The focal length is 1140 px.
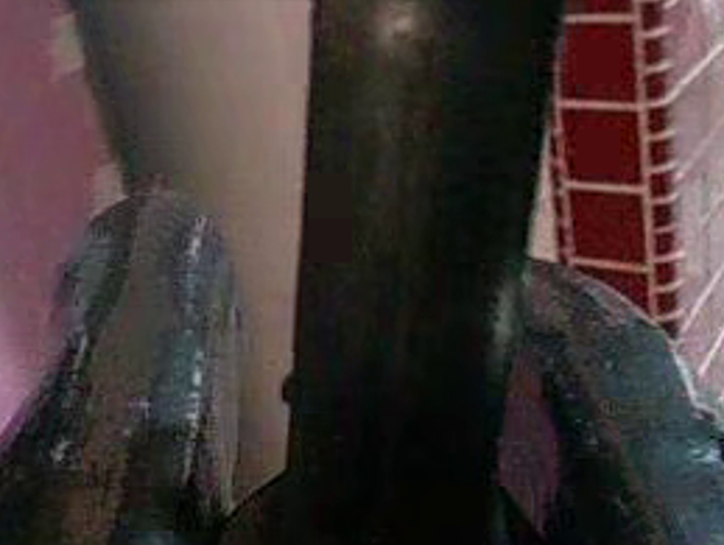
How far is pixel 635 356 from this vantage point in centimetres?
7.5

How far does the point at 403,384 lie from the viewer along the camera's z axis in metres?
0.061

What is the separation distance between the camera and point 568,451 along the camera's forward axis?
68mm

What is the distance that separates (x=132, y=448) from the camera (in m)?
0.064

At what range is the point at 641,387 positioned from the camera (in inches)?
2.81

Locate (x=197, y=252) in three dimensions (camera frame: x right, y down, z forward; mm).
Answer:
(-13, -2, 86)

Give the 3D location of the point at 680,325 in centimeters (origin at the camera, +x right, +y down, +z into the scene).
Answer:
(19.1, 3.1, 70.6)

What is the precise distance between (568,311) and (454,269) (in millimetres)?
21

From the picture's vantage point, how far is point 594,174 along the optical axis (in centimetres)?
67.9

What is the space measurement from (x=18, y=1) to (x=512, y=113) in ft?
2.198

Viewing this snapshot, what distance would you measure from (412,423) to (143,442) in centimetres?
1.6

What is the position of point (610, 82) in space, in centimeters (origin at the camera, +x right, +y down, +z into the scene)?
(13.8, -10.7, 64.4)

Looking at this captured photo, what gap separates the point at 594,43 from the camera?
63.7 centimetres

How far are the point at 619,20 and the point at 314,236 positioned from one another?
595 millimetres

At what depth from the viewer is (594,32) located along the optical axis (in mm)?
634

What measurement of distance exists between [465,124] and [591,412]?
0.020m

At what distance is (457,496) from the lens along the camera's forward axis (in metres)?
0.063
